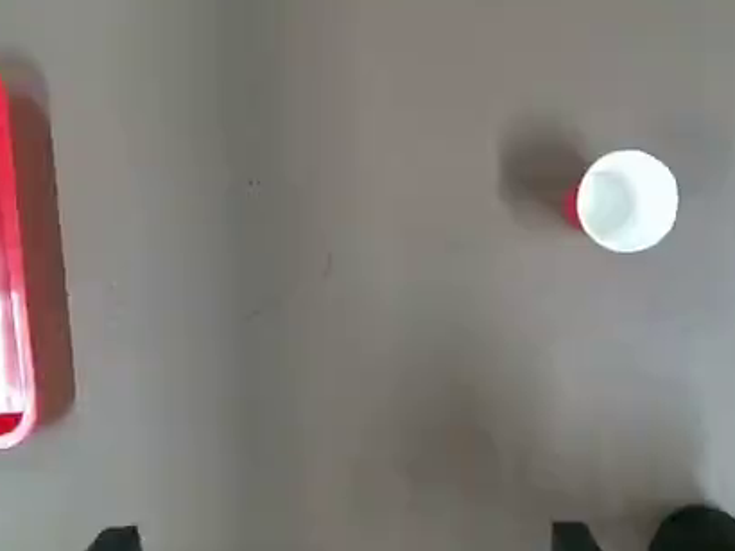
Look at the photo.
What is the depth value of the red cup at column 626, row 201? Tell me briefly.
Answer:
21.7 inches or so.
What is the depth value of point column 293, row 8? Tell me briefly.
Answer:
23.3 inches or so.
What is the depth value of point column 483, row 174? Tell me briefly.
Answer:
23.4 inches or so.
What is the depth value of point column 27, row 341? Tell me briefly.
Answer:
23.5 inches or so.
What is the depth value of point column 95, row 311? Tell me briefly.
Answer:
24.5 inches or so.
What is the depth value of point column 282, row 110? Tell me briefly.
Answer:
23.6 inches or so.
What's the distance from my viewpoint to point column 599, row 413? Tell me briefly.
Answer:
Somewhere near 23.8 inches.
